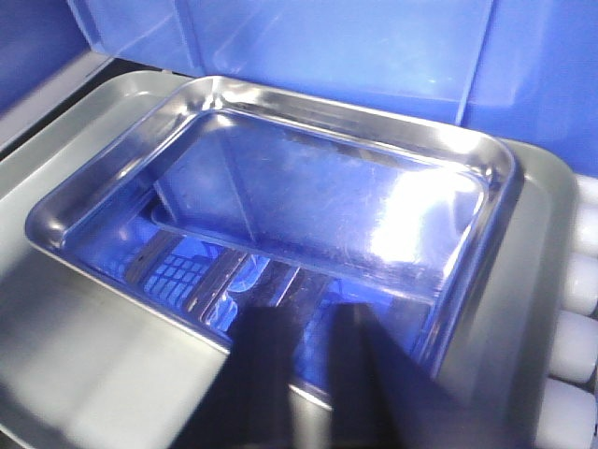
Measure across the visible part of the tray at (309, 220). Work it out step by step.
True size ≈ 24.1 cm
Endpoints: (120, 136), (470, 292)
Size in the image = √((470 - 120)² + (292 - 136)²) = 383 px
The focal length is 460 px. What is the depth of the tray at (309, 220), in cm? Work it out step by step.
Distance from the camera = focal length × true size / size in the image = 460 × 24.1 / 383 = 28.9 cm
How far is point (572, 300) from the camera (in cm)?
21.4
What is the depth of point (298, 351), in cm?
23.8
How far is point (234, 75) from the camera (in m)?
0.354
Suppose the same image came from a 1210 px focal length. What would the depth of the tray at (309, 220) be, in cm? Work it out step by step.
Distance from the camera = focal length × true size / size in the image = 1210 × 24.1 / 383 = 76.1 cm
